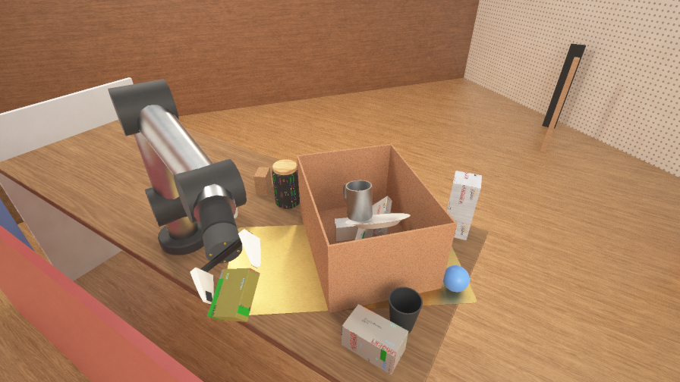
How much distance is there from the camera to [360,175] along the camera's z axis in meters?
1.164

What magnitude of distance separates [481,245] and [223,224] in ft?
2.501

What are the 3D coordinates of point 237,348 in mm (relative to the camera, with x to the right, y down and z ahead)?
(-442, 682, 1564)

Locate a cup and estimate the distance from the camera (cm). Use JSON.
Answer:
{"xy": [404, 305], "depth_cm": 85.1}

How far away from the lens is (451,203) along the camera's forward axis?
3.412 feet

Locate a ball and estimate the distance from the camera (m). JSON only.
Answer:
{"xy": [456, 278], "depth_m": 0.894}

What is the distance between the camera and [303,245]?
1068 millimetres

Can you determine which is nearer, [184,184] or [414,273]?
[184,184]

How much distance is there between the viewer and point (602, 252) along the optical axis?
6.761 ft

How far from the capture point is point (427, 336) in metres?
0.827

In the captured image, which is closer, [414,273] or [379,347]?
[379,347]

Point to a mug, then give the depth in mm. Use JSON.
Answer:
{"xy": [358, 200], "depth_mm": 908}

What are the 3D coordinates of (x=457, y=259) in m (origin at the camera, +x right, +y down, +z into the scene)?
(0.333, 0.195, 1.027)

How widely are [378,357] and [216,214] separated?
0.439 metres

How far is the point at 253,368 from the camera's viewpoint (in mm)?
1490

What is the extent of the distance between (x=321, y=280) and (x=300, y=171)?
0.314 m

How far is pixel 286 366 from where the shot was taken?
1.499 m

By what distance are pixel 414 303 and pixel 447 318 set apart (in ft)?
0.346

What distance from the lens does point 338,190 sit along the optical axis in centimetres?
117.4

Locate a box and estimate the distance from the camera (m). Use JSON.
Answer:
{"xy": [464, 201], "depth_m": 1.022}
